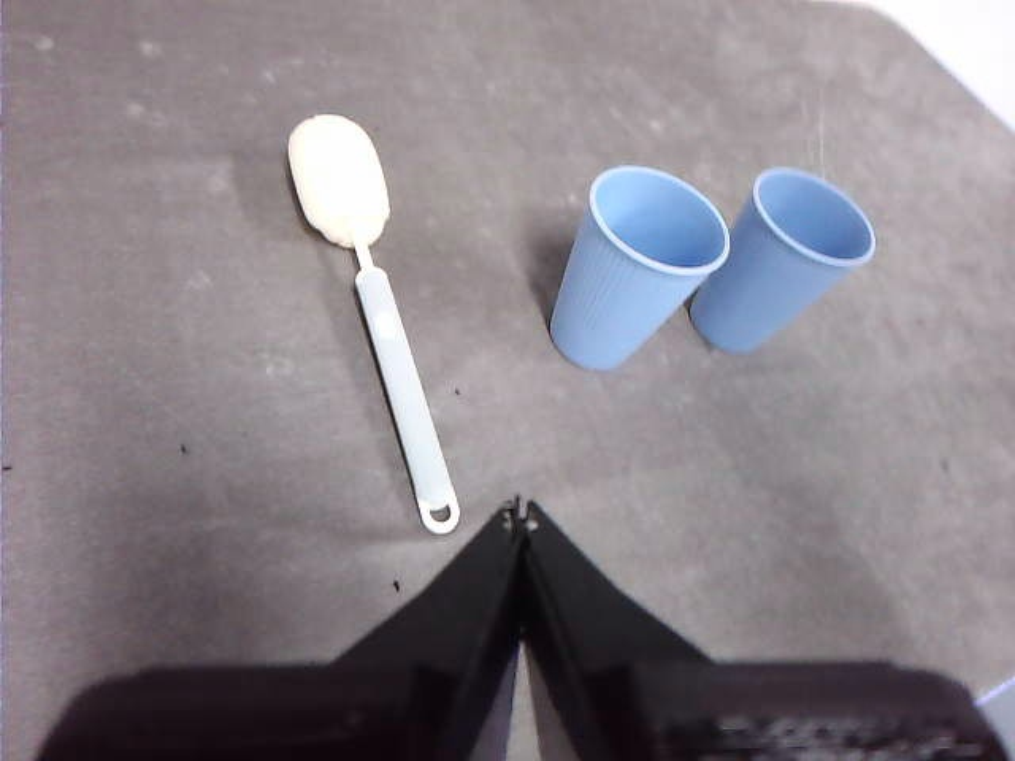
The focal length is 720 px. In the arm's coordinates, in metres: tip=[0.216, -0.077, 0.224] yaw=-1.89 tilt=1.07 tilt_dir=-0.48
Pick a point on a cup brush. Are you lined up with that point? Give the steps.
Cup brush: pixel (389, 341)
Where the gripper would land if lowered vertically: below the image
Offset right in the image ≈ -0.021 m
Offset up in the image ≈ 0.203 m
Image right, in the arm's axes = (cos(yaw), sin(yaw)) = (cos(-1.89), sin(-1.89)) = (-0.314, -0.949)
Image up, in the arm's axes = (-sin(yaw), cos(yaw)) = (0.949, -0.314)
Move = offset right * image right + offset up * image up = -0.021 * (-0.314, -0.949) + 0.203 * (0.949, -0.314) = (0.199, -0.044) m
Target = tip + move = (0.216, -0.077) + (0.199, -0.044) = (0.415, -0.121) m
Length of the move = sqrt(0.199^2 + (-0.044)^2) = 0.204 m
Lined up (within 0.02 m)? 0.204 >= 0.02, so no
